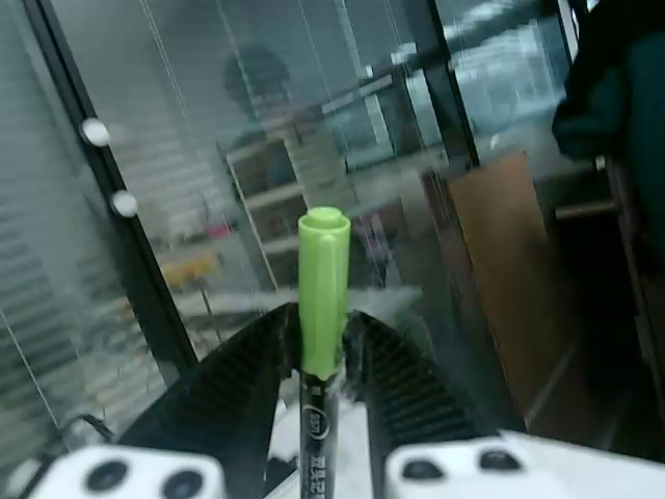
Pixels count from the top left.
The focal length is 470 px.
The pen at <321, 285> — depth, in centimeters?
12.3cm
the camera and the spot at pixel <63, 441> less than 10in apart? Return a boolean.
False
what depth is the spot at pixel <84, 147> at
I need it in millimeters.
640mm
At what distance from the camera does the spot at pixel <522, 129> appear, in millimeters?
1561mm
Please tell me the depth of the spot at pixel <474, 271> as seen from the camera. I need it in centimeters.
121.0cm
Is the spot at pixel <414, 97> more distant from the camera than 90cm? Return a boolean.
True
